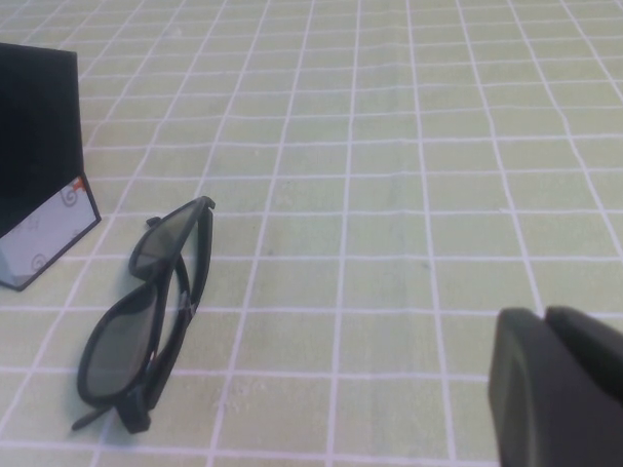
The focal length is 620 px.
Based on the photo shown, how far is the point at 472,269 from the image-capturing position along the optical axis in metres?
0.324

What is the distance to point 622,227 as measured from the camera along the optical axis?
1.115 ft

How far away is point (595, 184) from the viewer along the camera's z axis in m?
0.370

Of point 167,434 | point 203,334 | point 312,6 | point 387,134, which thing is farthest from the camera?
point 312,6

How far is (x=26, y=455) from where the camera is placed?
262mm

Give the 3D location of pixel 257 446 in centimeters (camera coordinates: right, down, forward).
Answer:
(-2.2, 8.8, 25.6)

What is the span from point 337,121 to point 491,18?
0.215 m

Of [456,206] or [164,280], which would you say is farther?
[456,206]

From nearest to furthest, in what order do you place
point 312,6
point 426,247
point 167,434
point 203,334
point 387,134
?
point 167,434, point 203,334, point 426,247, point 387,134, point 312,6

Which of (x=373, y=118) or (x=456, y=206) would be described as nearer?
(x=456, y=206)

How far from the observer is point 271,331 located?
303 millimetres

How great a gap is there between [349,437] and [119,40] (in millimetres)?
480

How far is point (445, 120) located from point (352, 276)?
0.543 ft

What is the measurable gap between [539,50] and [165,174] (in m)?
0.315

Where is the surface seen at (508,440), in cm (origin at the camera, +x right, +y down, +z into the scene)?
(3.5, 3.7, 11.0)

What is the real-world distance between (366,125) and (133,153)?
16.3 cm

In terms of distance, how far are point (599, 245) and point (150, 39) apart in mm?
446

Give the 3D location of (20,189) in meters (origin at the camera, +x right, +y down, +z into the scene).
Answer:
(-0.162, -0.024, 0.347)

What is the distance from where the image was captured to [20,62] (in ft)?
1.128

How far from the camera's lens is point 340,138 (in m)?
0.430

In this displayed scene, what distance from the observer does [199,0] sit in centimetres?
67.0

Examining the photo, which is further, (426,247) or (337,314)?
(426,247)

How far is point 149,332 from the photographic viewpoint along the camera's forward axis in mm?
304
